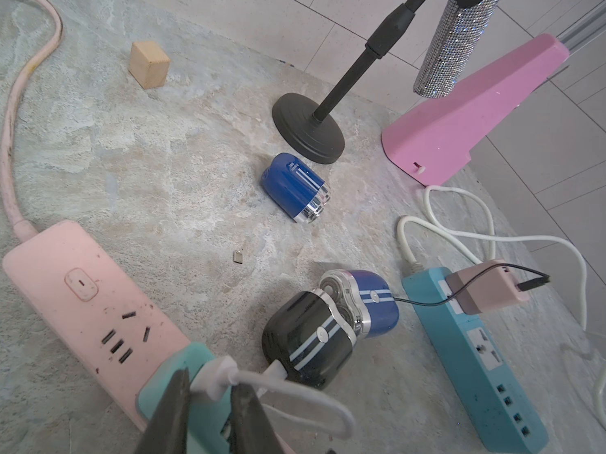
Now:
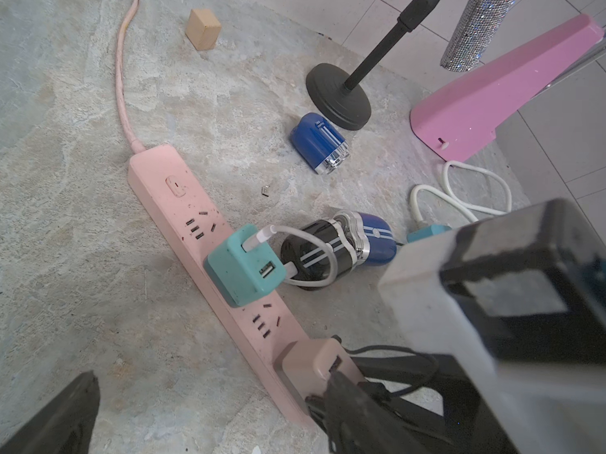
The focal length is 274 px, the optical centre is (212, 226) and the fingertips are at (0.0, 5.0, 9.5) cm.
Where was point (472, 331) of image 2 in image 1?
out of view
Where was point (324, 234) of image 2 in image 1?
[314, 313]
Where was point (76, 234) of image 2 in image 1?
out of view
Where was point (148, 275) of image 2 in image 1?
[75, 429]
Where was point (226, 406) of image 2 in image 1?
out of view
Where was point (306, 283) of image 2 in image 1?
[300, 389]
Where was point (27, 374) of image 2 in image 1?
out of view
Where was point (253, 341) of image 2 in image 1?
out of view
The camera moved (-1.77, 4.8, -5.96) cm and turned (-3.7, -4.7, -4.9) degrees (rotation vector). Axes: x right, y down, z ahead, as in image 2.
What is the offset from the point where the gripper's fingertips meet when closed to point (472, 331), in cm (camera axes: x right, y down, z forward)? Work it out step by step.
Same point in image 1: out of view, so can't triangulate
Depth ≈ 7.8 cm
Right of the camera ≈ 7.4 cm
Down from the camera ≈ 2.8 cm
Offset = (right, down, depth) - fingertips = (7.4, 2.8, 7.8) - (0.0, 5.0, 9.5) = (7.4, -2.2, -1.7) cm
Would the fingertips close on that exact spot? no
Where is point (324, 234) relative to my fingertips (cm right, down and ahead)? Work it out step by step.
Same point in image 1: (314, 313)
Lens distortion: small
Without the rotation = (314, 313) rotated by (3.7, 4.7, 4.9) degrees = (331, 306)
Disparity in y = 306 - 234 = 72 px
Pixels from centre = 306 - 226 = 80 px
Depth = (focal length · move down - pixels from centre · move ahead) / disparity = (274 · 4.8 - 80 · (-5.96)) / 72 = (1315.2 - (-476.8)) / 72 = 1792 / 72 = 24.9 cm
Right of the camera = (x - centre x) · depth / focal length = (324 - 212) · 24.9 / 274 = 10.2 cm
Down from the camera = (y - centre y) · depth / focal length = (234 - 226) · 24.9 / 274 = 0.7 cm
Offset = (right, down, depth) - fingertips = (10.2, 0.7, 24.9) - (0.0, 5.0, 9.5) = (10.2, -4.3, 15.4) cm
Would the fingertips close on that exact spot? no
